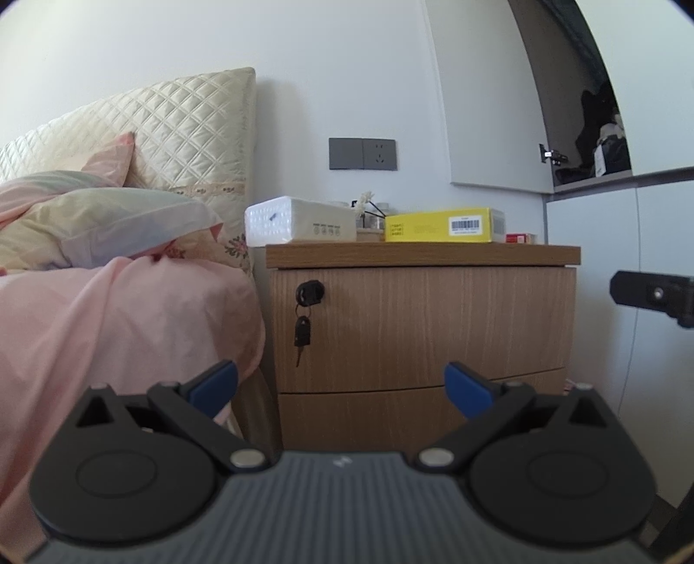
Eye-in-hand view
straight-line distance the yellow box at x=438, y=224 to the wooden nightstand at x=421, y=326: 13.0 centimeters
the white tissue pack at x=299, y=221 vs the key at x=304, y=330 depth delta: 5.5 centimeters
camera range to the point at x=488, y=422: 7.1 centimeters
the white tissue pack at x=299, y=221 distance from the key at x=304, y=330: 13.4 centimeters
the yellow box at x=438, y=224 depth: 38.6 centimeters
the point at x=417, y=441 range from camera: 37.2 centimeters
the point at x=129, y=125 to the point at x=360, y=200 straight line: 61.2 centimeters
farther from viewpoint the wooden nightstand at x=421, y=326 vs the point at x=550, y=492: the wooden nightstand at x=421, y=326
